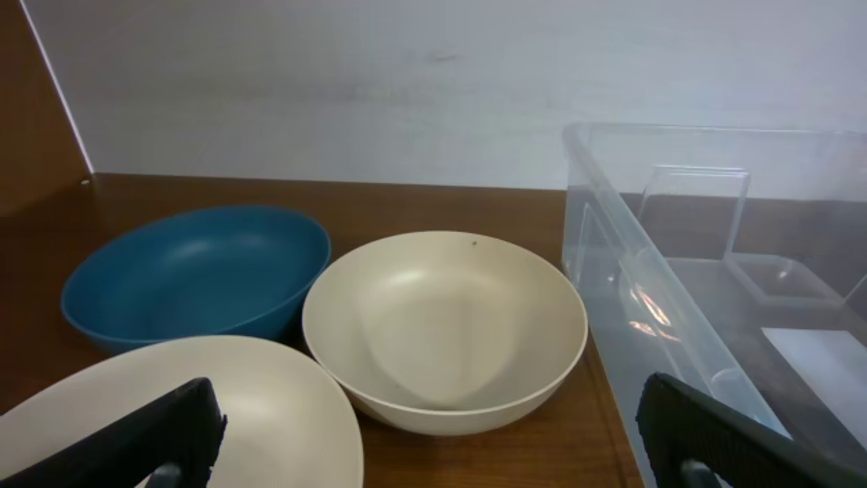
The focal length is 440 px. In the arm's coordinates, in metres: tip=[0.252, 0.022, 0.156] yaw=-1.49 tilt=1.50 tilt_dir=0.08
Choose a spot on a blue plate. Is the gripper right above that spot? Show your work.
Blue plate: at (209, 273)
Going straight down, the gripper lands: below the picture
Offset right in the picture ~ -0.216 m
Offset up in the picture ~ 0.288 m
Picture right, in the arm's axes = (cos(yaw), sin(yaw)) = (cos(-1.49), sin(-1.49)) = (0.081, -0.997)
Picture up, in the arm's axes = (-sin(yaw), cos(yaw)) = (0.997, 0.081)
Move = offset right * picture right + offset up * picture up = -0.216 * (0.081, -0.997) + 0.288 * (0.997, 0.081) = (0.270, 0.239) m
Target = tip + move = (0.252, 0.022) + (0.270, 0.239) = (0.522, 0.261) m
Length of the move = sqrt(0.270**2 + 0.239**2) = 0.361 m
Lined up (within 0.02 m)? 0.361 >= 0.02, so no
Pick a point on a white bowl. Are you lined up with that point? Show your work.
White bowl: at (447, 316)
Going straight down, the gripper lands: below the picture
Offset right in the picture ~ 0.013 m
Offset up in the picture ~ 0.229 m
Picture right, in the arm's axes = (cos(yaw), sin(yaw)) = (cos(-1.49), sin(-1.49)) = (0.081, -0.997)
Picture up, in the arm's axes = (-sin(yaw), cos(yaw)) = (0.997, 0.081)
Move = offset right * picture right + offset up * picture up = 0.013 * (0.081, -0.997) + 0.229 * (0.997, 0.081) = (0.229, 0.006) m
Target = tip + move = (0.252, 0.022) + (0.229, 0.006) = (0.481, 0.028) m
Length of the move = sqrt(0.229**2 + 0.006**2) = 0.229 m
Lined up (within 0.02 m)? 0.229 >= 0.02, so no
